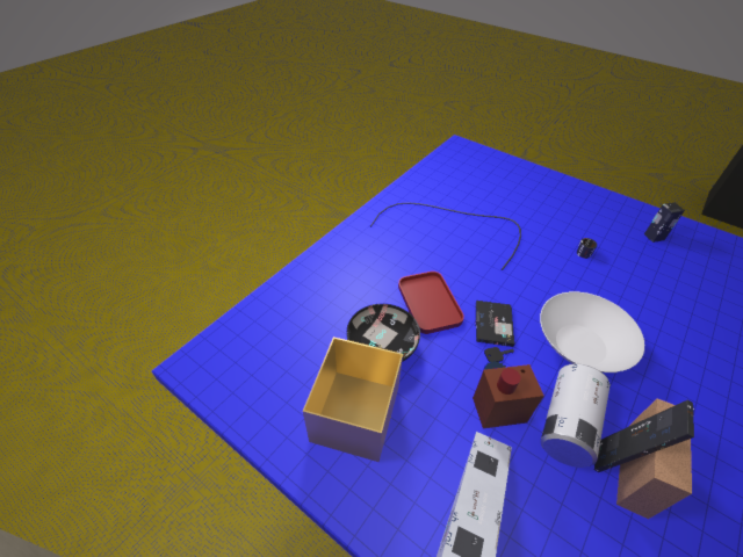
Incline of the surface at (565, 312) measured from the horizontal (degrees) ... 44
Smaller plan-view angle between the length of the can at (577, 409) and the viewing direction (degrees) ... 27
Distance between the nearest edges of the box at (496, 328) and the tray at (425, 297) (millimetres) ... 21
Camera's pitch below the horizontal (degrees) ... 46
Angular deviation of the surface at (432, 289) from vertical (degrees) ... 90
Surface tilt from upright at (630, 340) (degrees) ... 39
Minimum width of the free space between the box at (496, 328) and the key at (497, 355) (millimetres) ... 6
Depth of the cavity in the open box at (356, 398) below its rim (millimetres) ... 87
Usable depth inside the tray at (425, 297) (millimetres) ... 10
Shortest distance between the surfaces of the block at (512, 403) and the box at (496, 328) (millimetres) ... 81
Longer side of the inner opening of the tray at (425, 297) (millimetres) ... 118
